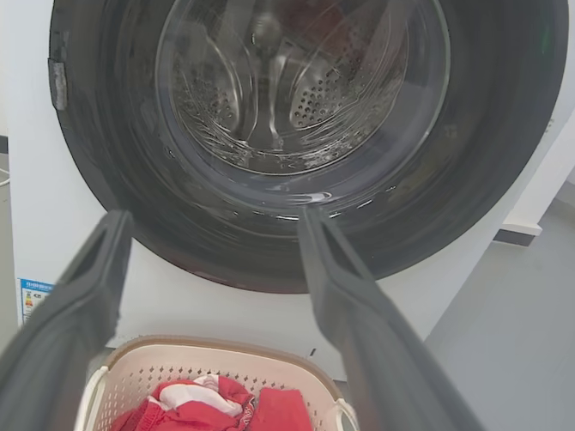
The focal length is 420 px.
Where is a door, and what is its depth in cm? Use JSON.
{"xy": [503, 49], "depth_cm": 38.7}
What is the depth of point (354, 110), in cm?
50.4
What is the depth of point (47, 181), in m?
0.501
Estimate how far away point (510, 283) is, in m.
1.093
